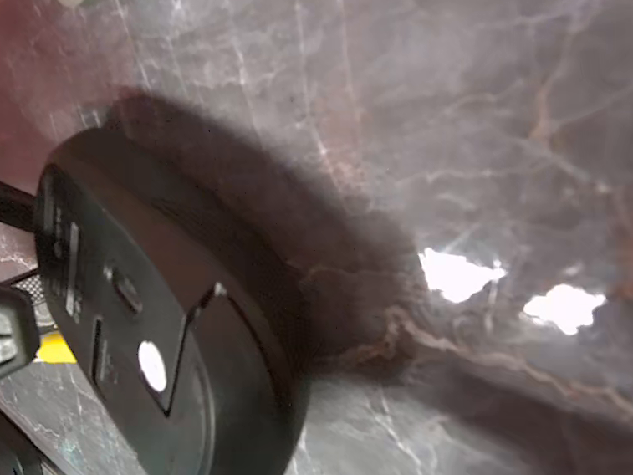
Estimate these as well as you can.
**Please tell me the depth of the black mouse seen at (179, 323) as seen from the camera. [mm] Roughly is fine. Return JSON.**
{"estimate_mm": 104}

**What is the distance between the camera and the spot at (295, 2), in mm? Roughly is fine. Return JSON.**
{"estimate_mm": 108}

**Find the depth of the spot at (350, 72). [mm] Roughly is fine. Return JSON.**
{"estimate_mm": 104}

**Under 70 millimeters from the camera, the spot at (262, 27)? Return JSON.**
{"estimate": false}

**What distance separates the spot at (411, 28) from the camera, in mm? Roughly is fine. Return JSON.**
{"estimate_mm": 95}

**Please estimate how far the black mouse seen at (179, 323) lies from the spot at (567, 35). [mm] Roughly is fine. Return JSON.**
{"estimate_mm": 76}

**From this vantage point, how far off is the spot at (401, 390), in mm? Roughly is fine. Return JSON.**
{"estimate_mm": 116}

**Say the depth of the spot at (476, 419). [mm] Roughly is fine. Return JSON.**
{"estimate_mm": 106}

